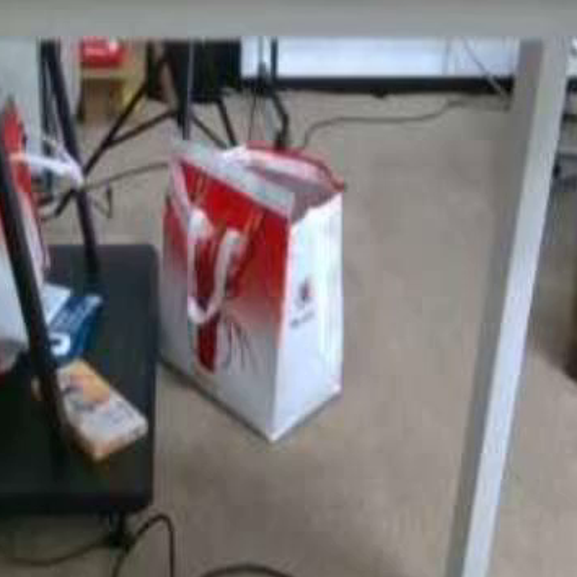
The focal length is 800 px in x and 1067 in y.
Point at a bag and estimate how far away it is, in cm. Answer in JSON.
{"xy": [250, 238], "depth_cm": 125.8}
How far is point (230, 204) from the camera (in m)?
1.295
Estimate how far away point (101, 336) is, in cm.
139.7
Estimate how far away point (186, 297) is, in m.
1.387
